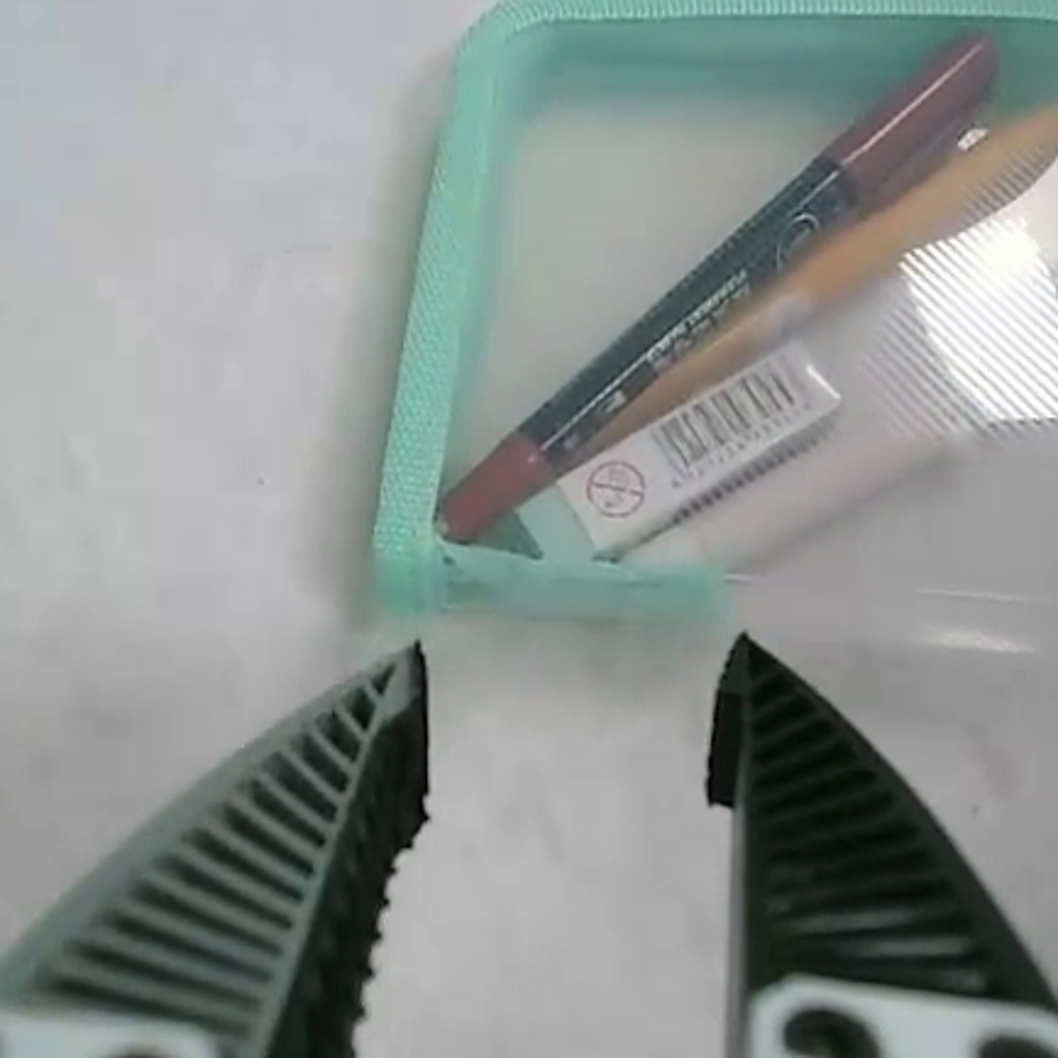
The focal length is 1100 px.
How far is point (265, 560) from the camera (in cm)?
21.5
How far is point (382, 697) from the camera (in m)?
0.12
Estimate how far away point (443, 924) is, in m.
0.20
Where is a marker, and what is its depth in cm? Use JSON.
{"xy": [919, 118], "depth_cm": 21.6}
